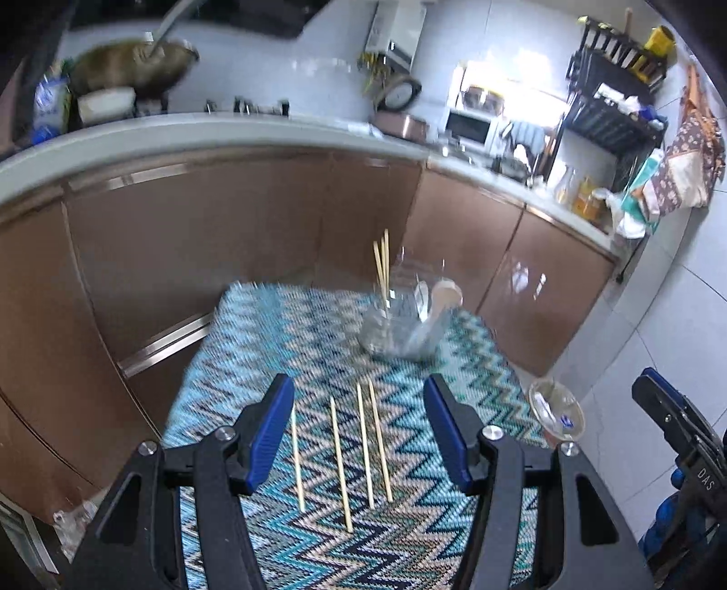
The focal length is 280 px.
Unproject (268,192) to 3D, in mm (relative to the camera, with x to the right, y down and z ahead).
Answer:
(-181, -226, 501)

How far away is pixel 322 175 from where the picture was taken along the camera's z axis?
60.4 cm

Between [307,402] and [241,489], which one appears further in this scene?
[307,402]

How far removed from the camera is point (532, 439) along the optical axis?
1.242 ft

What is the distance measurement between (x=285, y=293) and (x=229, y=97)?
32.39 inches

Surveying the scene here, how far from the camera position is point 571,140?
99.6 cm

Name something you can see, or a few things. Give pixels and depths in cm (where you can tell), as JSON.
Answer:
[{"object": "zigzag-patterned tablecloth", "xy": [282, 336], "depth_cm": 47.1}, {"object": "clear glass jar", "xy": [400, 322]}]

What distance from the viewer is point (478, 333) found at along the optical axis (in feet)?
1.976

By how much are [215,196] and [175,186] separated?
84mm

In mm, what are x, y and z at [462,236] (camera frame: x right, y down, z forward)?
(430, -289, 1091)

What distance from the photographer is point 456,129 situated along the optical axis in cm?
132.7

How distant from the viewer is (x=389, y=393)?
1.381 feet

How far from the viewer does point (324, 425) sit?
0.352 meters

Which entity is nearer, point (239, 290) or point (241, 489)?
point (241, 489)

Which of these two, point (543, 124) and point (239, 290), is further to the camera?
point (543, 124)

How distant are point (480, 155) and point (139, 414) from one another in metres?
1.815

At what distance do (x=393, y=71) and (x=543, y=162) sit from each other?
995 millimetres

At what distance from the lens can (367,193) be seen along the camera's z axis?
2.652 feet
